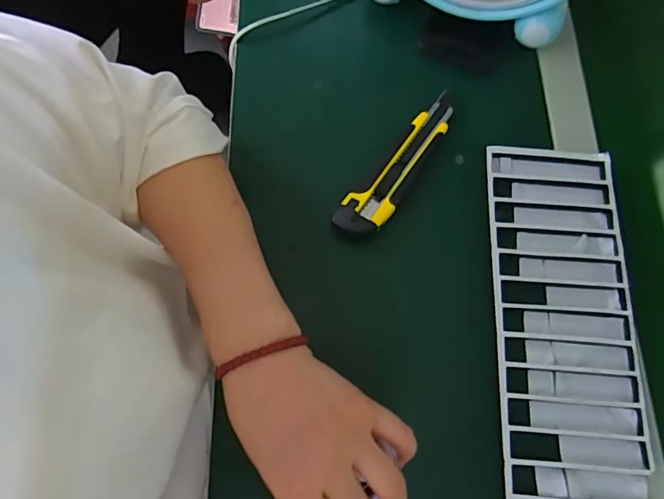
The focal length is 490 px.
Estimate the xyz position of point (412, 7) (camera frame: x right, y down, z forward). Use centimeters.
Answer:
(8.1, -24.2, 48.7)

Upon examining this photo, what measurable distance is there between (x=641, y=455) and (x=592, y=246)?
165mm

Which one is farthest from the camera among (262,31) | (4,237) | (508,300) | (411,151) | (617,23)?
(617,23)

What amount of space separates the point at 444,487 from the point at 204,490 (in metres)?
0.176

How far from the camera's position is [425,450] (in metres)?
0.373

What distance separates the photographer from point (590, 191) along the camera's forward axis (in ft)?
1.410

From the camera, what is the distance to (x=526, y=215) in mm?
424

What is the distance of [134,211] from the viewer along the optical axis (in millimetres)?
352

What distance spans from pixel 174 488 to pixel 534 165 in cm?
38.4

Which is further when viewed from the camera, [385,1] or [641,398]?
[385,1]

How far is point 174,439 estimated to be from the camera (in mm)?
297

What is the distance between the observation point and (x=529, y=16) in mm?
447

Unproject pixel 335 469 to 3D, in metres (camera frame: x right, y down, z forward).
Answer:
(0.002, 0.124, 0.275)

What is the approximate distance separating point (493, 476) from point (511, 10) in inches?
15.71

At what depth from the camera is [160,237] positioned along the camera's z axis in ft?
1.125

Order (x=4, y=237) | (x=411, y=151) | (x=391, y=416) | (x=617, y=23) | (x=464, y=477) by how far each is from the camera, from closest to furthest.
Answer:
(x=4, y=237), (x=391, y=416), (x=464, y=477), (x=411, y=151), (x=617, y=23)

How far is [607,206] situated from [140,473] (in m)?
0.412

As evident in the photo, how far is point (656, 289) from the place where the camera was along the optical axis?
0.747m

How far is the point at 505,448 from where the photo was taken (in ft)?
1.190

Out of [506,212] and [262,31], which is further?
[262,31]

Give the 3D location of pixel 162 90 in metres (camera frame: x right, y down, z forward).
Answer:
(-0.122, -0.115, 0.351)

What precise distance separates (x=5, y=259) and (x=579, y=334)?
0.392m

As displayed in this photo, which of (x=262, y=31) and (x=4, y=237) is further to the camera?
(x=262, y=31)
